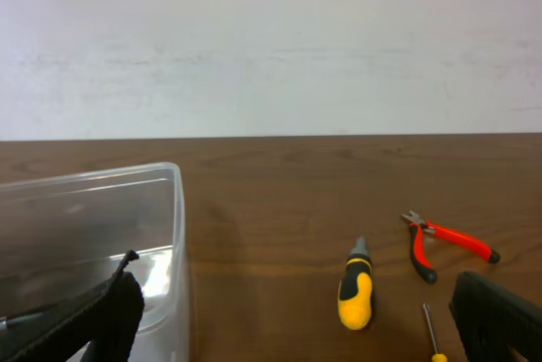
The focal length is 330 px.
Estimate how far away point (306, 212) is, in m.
0.41
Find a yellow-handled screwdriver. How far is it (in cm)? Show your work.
Pixel: (355, 285)
Opposite edges: (340, 283), (371, 283)
Size in pixels = 371 - 340 = 31 px
Physical size: about 2.6 cm
Depth = focal length * physical size / size in pixels = 330 * 2.6 / 31 = 27.7 cm
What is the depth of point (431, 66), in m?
0.55
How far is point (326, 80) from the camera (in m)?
0.56
